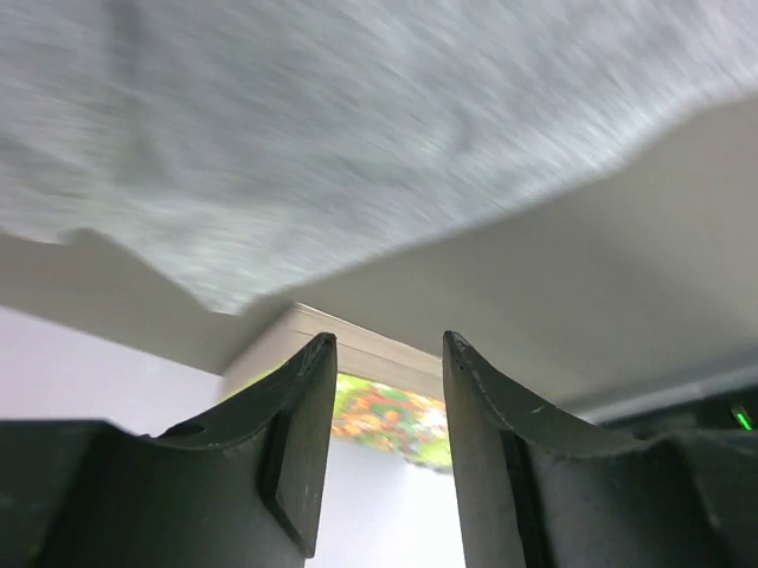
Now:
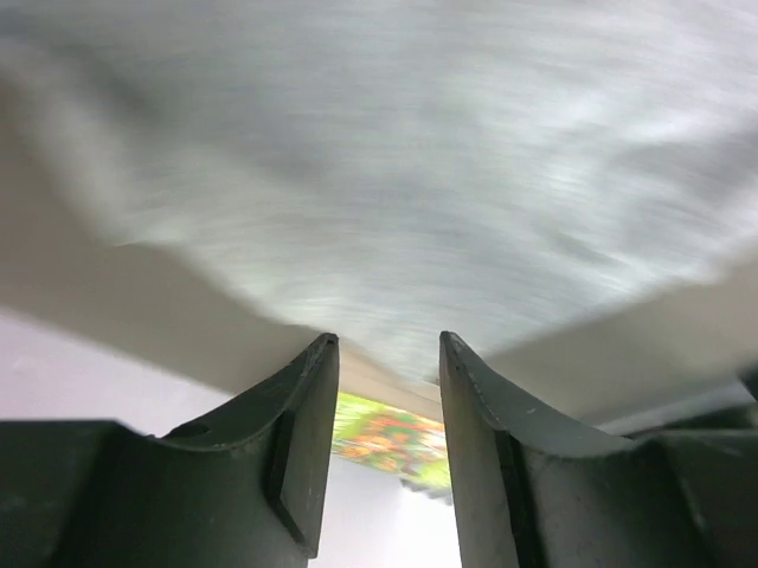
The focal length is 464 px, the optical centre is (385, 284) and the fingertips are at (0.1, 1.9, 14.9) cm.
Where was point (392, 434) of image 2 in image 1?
[386, 413]
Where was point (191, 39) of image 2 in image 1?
out of view
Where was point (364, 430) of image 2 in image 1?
[354, 408]
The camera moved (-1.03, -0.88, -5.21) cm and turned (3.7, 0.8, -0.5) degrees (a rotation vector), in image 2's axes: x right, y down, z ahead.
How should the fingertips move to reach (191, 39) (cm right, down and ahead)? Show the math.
In image 1: out of view, so can't triangulate
Estimated depth ≈ 15.9 cm
Right of the camera = (x - centre x) · depth / focal length = (191 - 385) · 15.9 / 464 = -6.6 cm
Down from the camera = (y - centre y) · depth / focal length = (39 - 284) · 15.9 / 464 = -8.4 cm
Offset = (right, down, depth) - fingertips = (-6.6, -8.4, 15.9) - (0.1, 1.9, 14.9) = (-6.7, -10.3, 1.0) cm
Between the fingers? no
